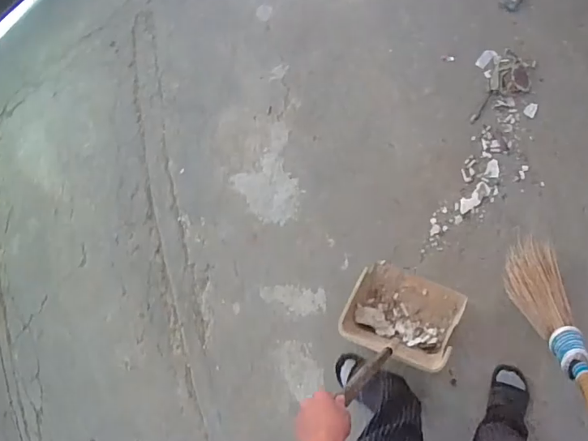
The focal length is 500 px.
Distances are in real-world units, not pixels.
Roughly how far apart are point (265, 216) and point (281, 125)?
29.3 centimetres

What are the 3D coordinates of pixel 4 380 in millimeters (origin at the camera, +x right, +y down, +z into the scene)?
(-1339, 608, 1887)

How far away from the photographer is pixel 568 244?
4.021 feet

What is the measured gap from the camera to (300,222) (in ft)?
4.862

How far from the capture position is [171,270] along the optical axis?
5.342ft

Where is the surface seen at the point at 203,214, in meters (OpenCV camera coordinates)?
(-0.295, -0.026, 1.609)

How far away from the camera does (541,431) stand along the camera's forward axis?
3.658 ft

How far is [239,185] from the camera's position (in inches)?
60.88

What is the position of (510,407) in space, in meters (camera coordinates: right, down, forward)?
(0.554, 0.478, 1.137)

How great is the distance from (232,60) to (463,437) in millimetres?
1408

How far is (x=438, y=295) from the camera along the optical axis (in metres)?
1.218

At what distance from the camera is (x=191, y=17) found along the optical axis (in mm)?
1782

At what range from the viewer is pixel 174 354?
1562 mm

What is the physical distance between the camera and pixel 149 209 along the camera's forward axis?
170.6cm
